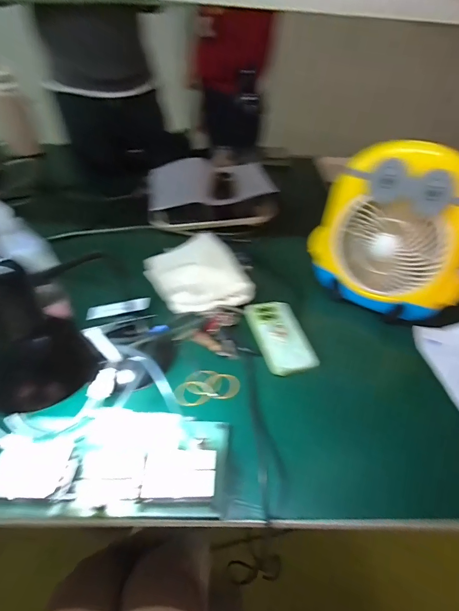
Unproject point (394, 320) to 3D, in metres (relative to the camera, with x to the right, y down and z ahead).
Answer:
(0.314, 0.031, 0.616)

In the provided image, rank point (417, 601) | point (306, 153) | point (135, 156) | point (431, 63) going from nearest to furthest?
point (417, 601) < point (431, 63) < point (306, 153) < point (135, 156)

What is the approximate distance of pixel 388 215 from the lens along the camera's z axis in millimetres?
543

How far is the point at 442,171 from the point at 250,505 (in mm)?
526

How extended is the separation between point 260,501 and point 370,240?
0.455 m

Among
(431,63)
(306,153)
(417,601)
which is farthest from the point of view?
(306,153)

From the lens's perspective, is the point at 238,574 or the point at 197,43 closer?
the point at 238,574

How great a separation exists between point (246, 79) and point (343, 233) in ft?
2.865

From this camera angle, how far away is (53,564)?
758 mm

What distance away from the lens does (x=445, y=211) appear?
49.8 centimetres

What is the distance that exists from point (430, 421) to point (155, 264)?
0.601 meters

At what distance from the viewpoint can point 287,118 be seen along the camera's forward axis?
1.071 metres

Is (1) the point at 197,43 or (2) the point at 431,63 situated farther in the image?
(1) the point at 197,43

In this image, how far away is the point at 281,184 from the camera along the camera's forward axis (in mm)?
1189

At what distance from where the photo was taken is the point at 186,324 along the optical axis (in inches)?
23.70

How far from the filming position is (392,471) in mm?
579

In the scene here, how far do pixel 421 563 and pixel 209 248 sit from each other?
2.712 feet

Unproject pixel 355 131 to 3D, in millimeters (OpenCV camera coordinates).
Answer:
(374, -508, 1001)

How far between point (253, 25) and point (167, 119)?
544 millimetres

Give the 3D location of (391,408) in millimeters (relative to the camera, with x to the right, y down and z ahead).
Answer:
(308, 199, 608)

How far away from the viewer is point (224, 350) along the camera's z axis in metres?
0.554

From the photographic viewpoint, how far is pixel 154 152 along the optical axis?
5.253 ft

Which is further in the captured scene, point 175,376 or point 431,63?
point 431,63
